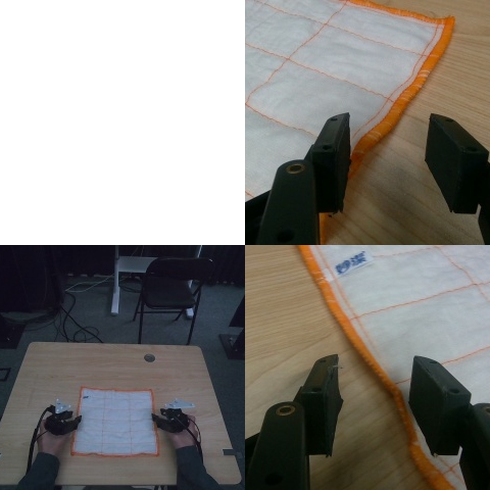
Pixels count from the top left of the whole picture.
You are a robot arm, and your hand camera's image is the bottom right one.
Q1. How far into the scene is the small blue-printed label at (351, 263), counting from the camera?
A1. Somewhere near 0.157 m.

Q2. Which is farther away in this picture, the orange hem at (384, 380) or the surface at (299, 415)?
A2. The more distant is the orange hem at (384, 380).

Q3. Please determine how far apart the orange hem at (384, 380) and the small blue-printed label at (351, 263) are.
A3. It's about 0.093 m.

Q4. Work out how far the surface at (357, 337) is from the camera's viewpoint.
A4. Approximately 0.128 m.

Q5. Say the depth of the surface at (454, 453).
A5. I'd say 0.077 m.

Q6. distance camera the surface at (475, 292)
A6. It's 0.158 m away.

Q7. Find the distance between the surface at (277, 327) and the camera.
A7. Approximately 0.125 m.

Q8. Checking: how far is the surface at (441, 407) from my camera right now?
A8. Maybe 0.073 m.

